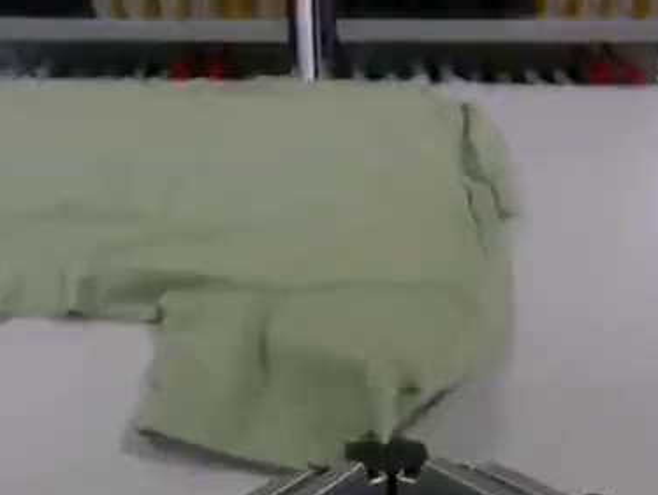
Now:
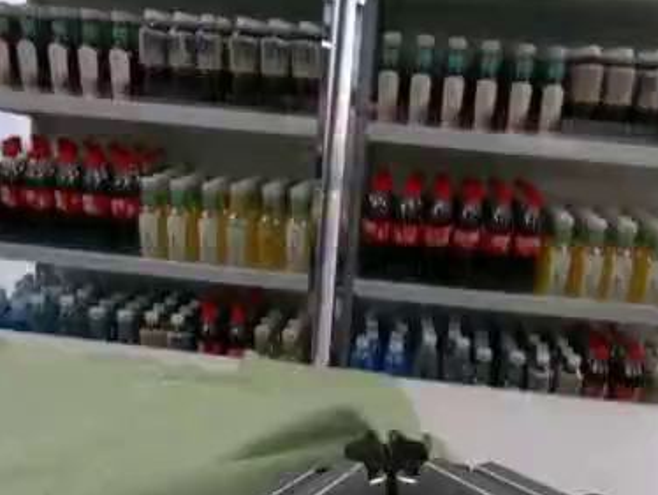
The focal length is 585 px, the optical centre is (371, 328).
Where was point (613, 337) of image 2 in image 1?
[612, 63]
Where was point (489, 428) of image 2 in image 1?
[508, 116]
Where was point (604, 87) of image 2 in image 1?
out of view
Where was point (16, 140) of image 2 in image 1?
out of view
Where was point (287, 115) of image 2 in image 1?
out of view
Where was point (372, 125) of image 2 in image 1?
out of view
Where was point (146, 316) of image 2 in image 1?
hidden
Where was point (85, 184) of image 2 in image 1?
out of view
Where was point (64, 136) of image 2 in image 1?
out of view
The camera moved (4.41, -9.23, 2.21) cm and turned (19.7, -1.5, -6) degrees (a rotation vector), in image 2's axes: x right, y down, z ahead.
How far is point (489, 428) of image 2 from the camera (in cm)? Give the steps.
Match in image 1: (508, 116)
Lens distortion: small
Corrected for the turn = (508, 116) rotated by (-19.7, 1.5, 6) degrees = (526, 340)
Shift in y = 340 - 428 = -88 px
Pixels from centre = 340 - 328 = 12 px
Depth = (focal length × move down - pixels from centre × move ahead) / shift = (585 × (-9.23) - 12 × 2.21) / (-88) = (-5399.55 - 26.52) / (-88) = -5426.07 / (-88) = 61.7 cm
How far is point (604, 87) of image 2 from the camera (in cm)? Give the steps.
Match in image 1: out of view, so can't triangulate
Estimated depth ≈ 127.6 cm
